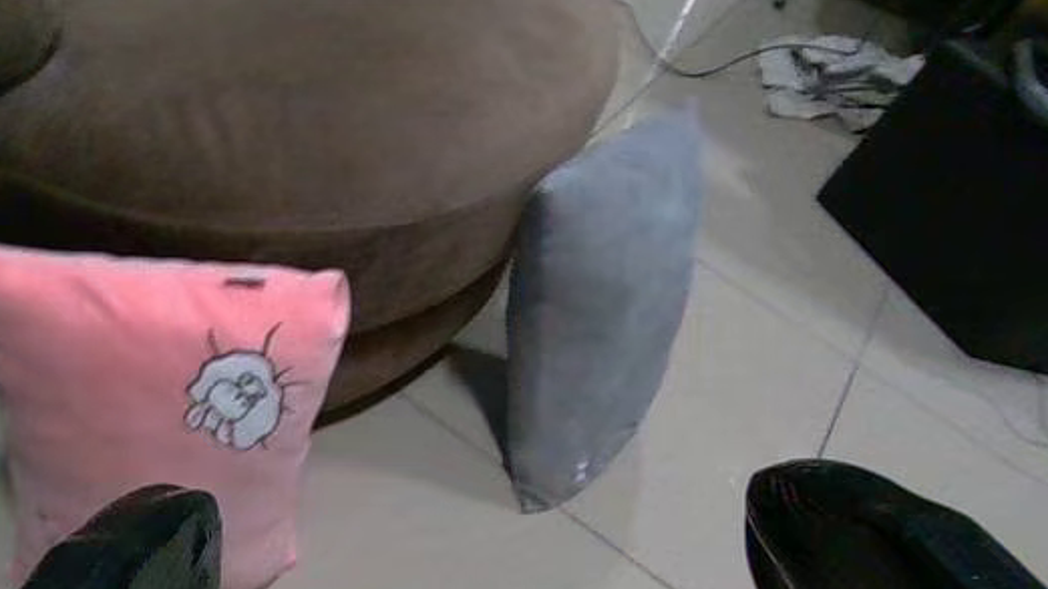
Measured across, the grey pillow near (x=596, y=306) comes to 17.3 cm.
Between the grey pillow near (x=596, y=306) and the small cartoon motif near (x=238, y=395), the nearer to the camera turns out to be the small cartoon motif.
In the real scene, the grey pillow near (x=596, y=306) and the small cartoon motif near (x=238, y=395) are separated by 35.5 cm, point to point.
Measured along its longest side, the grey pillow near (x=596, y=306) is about 37.8 cm.
